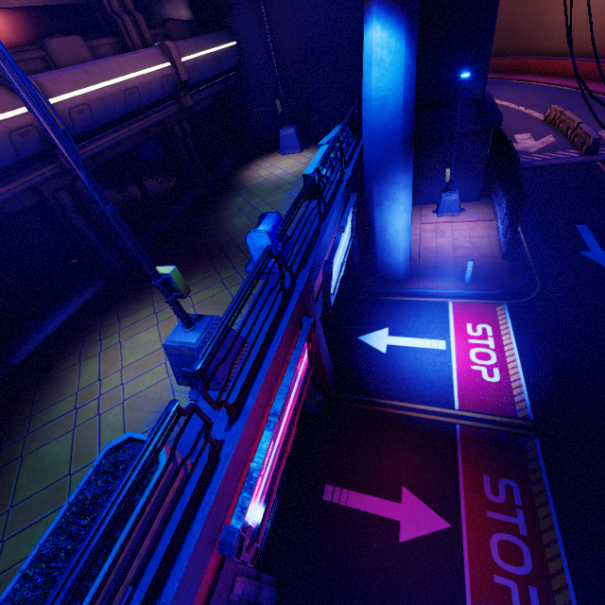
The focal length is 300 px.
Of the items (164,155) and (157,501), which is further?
(164,155)

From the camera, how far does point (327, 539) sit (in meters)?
7.08

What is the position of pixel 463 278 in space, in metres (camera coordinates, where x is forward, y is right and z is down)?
(11.86, 6.32, -0.95)

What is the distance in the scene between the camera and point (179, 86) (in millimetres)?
9805

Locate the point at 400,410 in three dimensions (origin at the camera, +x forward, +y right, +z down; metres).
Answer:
(8.87, 2.87, 3.17)

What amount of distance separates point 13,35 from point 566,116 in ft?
88.5

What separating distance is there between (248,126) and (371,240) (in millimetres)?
8834

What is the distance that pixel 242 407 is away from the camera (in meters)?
4.53

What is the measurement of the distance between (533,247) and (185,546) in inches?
593

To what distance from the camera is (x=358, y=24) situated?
1251 cm

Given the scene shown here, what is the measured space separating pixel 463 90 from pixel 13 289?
1723cm

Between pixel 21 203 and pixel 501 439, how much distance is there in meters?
12.8

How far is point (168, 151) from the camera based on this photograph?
10930 millimetres

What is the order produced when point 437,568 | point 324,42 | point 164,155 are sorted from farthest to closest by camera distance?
point 324,42
point 164,155
point 437,568

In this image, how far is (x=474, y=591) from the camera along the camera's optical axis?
5980 millimetres

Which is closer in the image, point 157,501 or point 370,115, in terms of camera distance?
point 157,501

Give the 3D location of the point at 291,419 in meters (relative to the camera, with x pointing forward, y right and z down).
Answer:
(5.79, -0.21, 2.23)

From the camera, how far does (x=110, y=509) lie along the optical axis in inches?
105

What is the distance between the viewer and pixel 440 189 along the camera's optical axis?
1562 centimetres

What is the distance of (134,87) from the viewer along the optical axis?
8219 millimetres

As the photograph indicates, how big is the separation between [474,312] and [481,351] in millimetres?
1711

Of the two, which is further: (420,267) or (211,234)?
(420,267)

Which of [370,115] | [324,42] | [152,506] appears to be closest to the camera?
[152,506]
